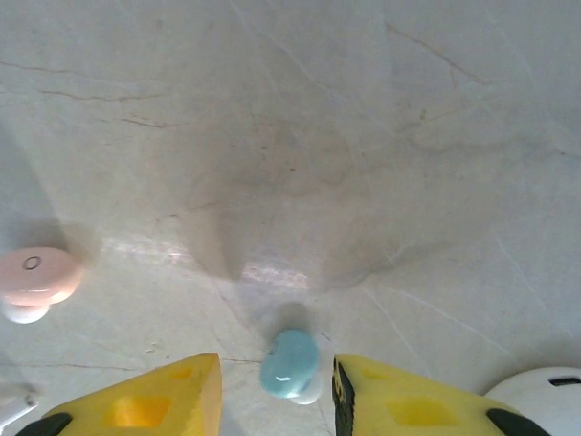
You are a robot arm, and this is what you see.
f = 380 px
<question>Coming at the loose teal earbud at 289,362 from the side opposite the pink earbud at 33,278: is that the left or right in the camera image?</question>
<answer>Right</answer>
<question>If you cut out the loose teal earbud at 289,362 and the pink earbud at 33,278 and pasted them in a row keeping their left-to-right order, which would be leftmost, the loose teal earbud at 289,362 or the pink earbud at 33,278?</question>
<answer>The pink earbud</answer>
